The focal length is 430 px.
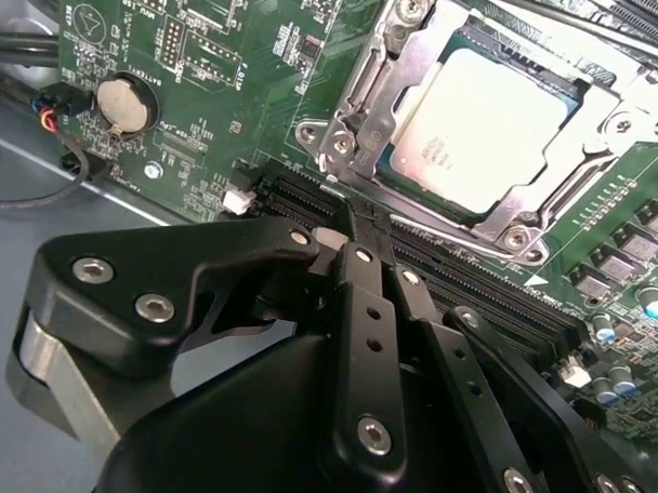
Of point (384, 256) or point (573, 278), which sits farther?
point (573, 278)

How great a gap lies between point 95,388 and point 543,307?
0.157 meters

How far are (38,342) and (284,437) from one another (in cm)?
4.3

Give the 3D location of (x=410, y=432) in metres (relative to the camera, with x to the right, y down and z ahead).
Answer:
(0.014, 0.033, 0.075)

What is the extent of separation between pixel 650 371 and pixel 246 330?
0.569 ft

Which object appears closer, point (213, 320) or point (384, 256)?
point (213, 320)

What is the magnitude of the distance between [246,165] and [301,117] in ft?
0.089

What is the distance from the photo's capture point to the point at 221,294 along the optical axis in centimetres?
9.4

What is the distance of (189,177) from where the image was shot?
6.90 inches

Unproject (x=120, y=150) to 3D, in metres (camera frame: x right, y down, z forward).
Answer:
(-0.086, -0.039, 0.176)

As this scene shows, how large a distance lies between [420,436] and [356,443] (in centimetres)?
2.0

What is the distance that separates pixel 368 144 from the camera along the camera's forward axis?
142mm

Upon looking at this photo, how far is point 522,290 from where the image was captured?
0.169 m

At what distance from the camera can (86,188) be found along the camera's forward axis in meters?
0.179

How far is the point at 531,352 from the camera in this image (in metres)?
0.180

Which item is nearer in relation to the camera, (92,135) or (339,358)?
(339,358)

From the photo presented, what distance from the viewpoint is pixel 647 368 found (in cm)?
17.6

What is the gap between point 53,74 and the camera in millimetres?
178

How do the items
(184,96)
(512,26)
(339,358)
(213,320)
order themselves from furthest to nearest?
(184,96) → (512,26) → (213,320) → (339,358)

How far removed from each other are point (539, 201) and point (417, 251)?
4.7 cm

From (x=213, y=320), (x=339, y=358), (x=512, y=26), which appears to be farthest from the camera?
(x=512, y=26)

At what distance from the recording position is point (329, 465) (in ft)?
0.196

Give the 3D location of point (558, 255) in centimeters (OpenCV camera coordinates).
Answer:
(8.4, 0.3, 15.6)
